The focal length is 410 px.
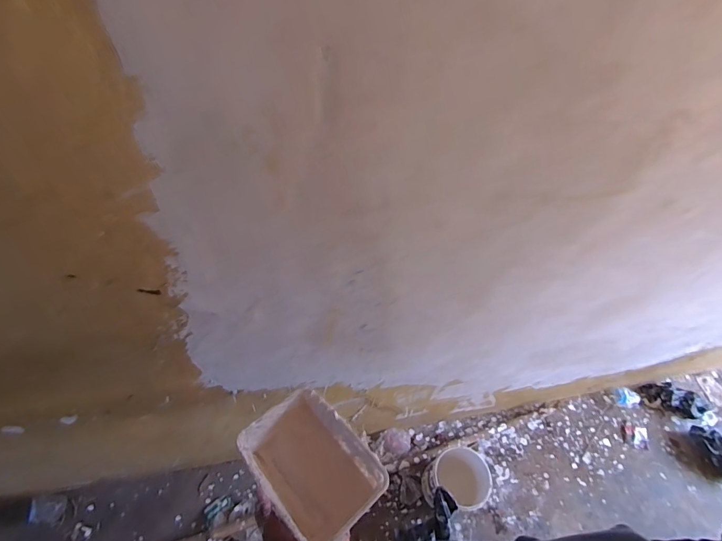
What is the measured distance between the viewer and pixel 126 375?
0.716 metres

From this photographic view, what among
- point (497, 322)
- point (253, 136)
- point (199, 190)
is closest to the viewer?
point (253, 136)

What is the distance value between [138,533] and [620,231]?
1.475 m

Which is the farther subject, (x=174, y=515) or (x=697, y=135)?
(x=174, y=515)

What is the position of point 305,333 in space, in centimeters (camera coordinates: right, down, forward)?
(-10.1, 11.4, 72.7)

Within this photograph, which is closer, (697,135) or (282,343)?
(697,135)

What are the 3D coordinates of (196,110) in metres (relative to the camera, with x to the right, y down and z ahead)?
(-0.143, -0.138, 0.353)

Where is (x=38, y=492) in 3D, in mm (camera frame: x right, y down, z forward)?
(-956, 658, 1159)

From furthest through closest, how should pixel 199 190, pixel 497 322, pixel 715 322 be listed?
pixel 715 322 → pixel 497 322 → pixel 199 190

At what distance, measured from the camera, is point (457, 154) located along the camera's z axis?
47.1 centimetres

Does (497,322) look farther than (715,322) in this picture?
No

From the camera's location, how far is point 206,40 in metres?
0.315

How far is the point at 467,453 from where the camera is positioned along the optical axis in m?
1.304

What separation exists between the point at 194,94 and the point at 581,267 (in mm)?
708

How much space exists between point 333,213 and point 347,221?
2.6 centimetres

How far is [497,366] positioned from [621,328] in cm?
35.0

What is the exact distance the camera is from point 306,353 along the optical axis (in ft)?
2.658

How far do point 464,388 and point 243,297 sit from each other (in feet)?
2.762

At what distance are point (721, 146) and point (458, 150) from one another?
0.363 m

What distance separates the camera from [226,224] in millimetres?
466

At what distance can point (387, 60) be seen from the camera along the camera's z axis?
14.14 inches

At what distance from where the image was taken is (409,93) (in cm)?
38.9

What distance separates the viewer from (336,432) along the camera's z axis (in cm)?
52.2
